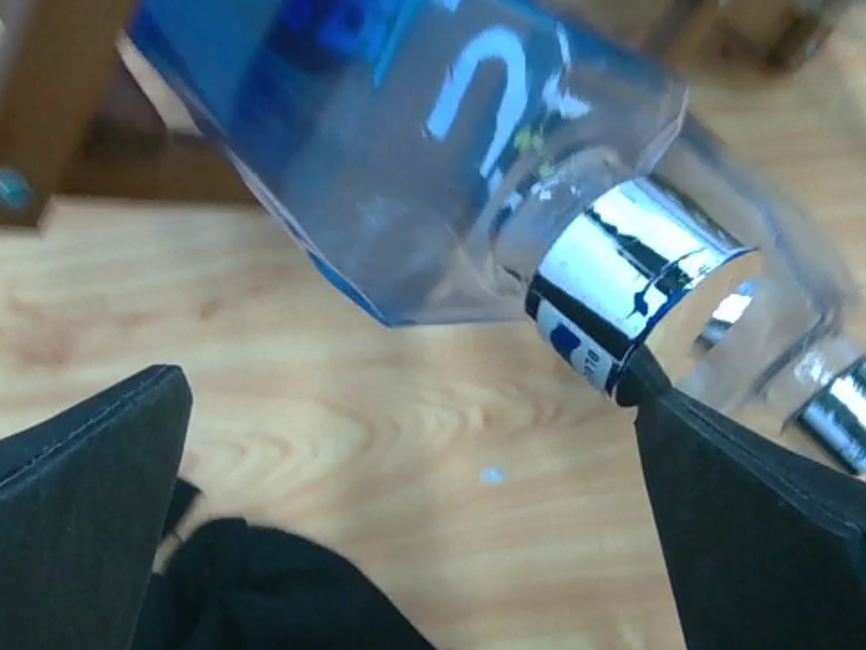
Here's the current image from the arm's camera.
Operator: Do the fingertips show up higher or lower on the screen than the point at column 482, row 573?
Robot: Higher.
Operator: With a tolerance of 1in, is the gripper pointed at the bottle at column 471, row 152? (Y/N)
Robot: N.
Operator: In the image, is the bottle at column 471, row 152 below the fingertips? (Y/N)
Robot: N.
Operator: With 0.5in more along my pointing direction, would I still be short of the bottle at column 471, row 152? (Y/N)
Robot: Y.
